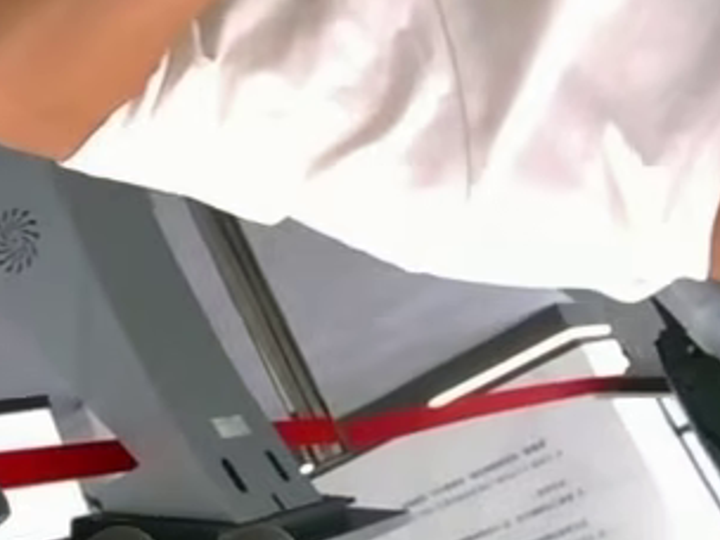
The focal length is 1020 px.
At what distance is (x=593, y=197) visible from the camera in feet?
2.07

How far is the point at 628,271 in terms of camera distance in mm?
667

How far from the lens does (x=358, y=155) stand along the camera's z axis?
592 mm

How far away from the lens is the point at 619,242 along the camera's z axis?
2.126 ft

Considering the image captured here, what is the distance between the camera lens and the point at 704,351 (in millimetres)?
1770

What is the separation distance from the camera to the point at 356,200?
1.999 feet

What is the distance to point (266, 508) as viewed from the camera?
4.123 ft

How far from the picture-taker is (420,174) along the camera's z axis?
598 millimetres
